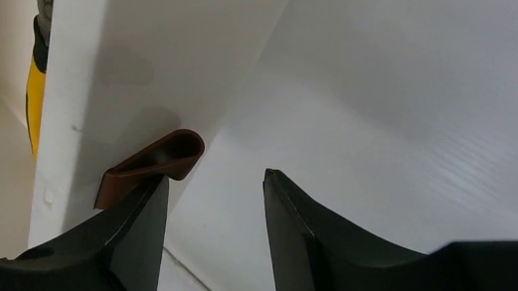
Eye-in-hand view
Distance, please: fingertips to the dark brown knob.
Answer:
0.025 m.
